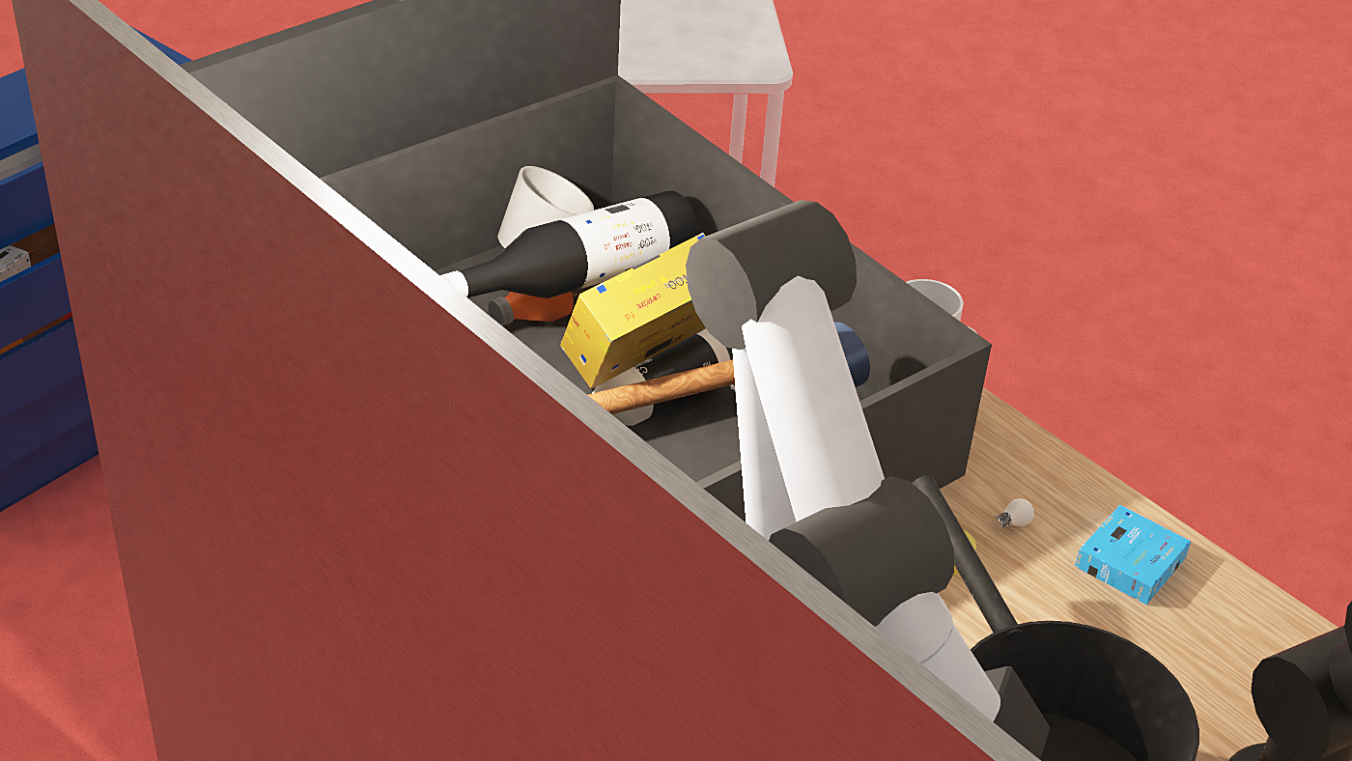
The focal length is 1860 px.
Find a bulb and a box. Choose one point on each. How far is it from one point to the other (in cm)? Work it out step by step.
Bulb: at (1014, 515), depth ≈ 181.7 cm
Box: at (1133, 554), depth ≈ 177.7 cm
Offset across the image ≈ 11.2 cm
Depth offset = 181.7 - 177.7 = 4.0 cm
Distance = sqrt(offset across the image^2 + depth offset^2) = sqrt(11.2^2 + 4.0^2) = 11.9 cm
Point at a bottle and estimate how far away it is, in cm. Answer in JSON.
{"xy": [582, 248], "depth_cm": 192.6}
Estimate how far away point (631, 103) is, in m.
2.115
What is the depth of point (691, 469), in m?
1.869
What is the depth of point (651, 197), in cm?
201.2
